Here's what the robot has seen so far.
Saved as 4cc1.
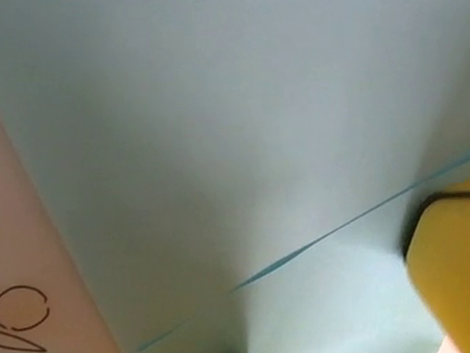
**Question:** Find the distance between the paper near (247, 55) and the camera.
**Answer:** 0.072 m

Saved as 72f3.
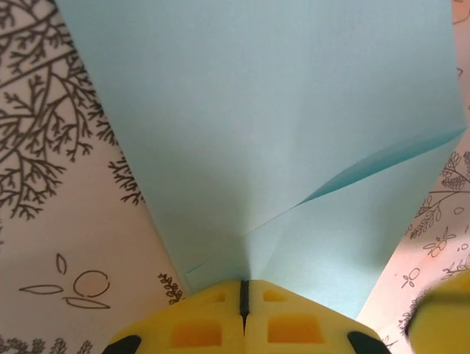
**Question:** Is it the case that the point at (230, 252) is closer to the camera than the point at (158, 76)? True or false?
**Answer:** false

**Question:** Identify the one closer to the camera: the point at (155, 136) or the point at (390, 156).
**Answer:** the point at (155, 136)

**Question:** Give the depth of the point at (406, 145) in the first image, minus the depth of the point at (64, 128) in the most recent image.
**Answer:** 0.029 m

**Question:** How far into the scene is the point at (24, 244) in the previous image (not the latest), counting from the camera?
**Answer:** 0.069 m

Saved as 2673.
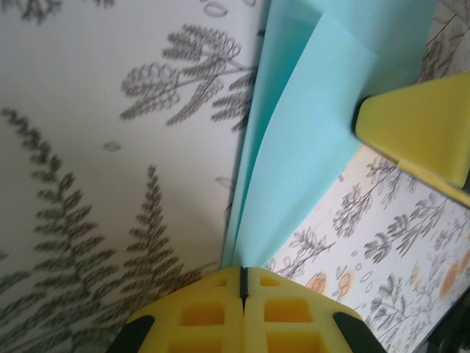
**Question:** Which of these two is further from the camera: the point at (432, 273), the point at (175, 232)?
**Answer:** the point at (432, 273)

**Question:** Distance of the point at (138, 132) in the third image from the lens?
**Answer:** 0.064 m

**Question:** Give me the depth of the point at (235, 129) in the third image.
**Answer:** 0.079 m

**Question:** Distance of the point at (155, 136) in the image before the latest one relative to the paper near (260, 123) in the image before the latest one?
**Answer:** 0.025 m

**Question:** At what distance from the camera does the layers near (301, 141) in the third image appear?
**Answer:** 0.095 m

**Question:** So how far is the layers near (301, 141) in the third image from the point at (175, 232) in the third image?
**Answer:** 0.050 m

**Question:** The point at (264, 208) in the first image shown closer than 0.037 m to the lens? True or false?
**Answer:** false

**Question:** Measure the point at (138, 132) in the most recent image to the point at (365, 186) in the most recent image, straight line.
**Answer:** 0.105 m

